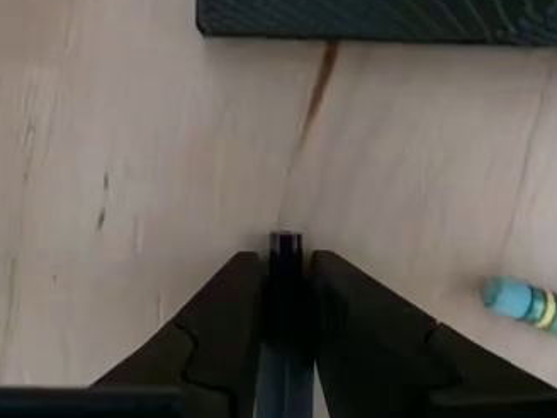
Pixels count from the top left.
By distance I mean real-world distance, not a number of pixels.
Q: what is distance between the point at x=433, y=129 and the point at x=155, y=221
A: around 2.2 inches
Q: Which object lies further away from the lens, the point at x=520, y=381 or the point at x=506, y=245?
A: the point at x=506, y=245
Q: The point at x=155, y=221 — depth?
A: around 4.1 inches
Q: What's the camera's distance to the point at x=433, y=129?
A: around 4.3 inches
